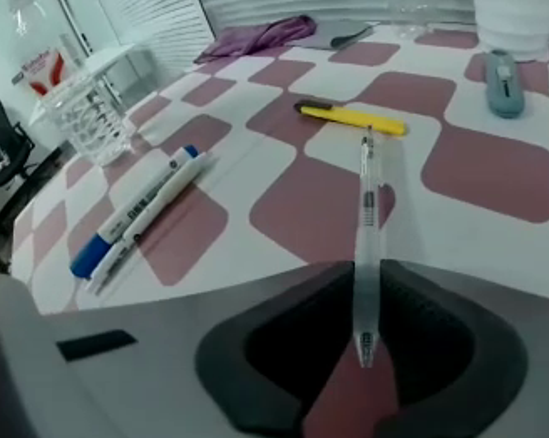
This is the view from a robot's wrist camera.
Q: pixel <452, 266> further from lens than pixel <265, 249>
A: Nope.
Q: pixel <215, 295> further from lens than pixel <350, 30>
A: Nope.
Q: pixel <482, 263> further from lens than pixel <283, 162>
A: Nope.
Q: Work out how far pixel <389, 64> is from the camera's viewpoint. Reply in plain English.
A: That's 217 mm.
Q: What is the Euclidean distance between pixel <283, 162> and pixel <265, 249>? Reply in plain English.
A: My estimate is 70 mm.
